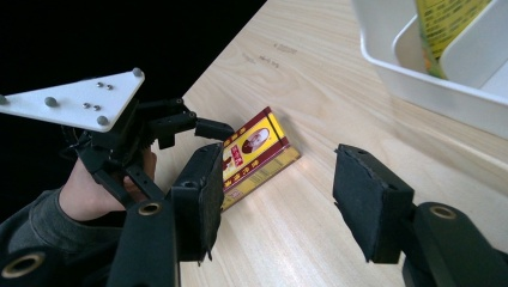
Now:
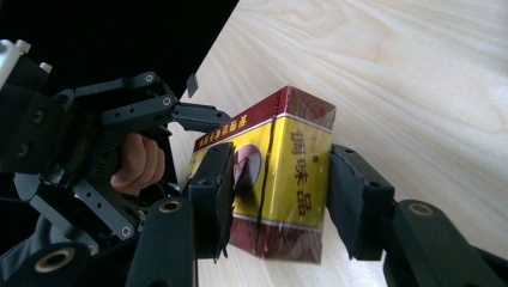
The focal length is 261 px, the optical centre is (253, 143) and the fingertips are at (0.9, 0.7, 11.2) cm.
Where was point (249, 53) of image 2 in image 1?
[222, 100]
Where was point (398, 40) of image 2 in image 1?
[332, 105]
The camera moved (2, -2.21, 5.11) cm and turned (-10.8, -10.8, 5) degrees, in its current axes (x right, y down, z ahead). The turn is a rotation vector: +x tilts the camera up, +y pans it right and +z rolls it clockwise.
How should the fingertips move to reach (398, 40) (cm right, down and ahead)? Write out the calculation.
Match in image 1: (332, 105)
Lens distortion: small
Without the rotation = (332, 105) rotated by (10.8, 10.8, -5) degrees = (389, 37)
Disparity in x = 389 - 398 = -9 px, too small to triangulate
Depth ≈ 16.2 cm
Right of the camera = (x - centre x) * depth / focal length = (398 - 253) * 16.2 / 261 = 9.0 cm
Down from the camera = (y - centre y) * depth / focal length = (40 - 143) * 16.2 / 261 = -6.4 cm
Offset = (right, down, depth) - fingertips = (9.0, -6.4, 16.2) - (0.9, 0.7, 11.2) = (8.1, -7.1, 5.0) cm
Between the fingers? no
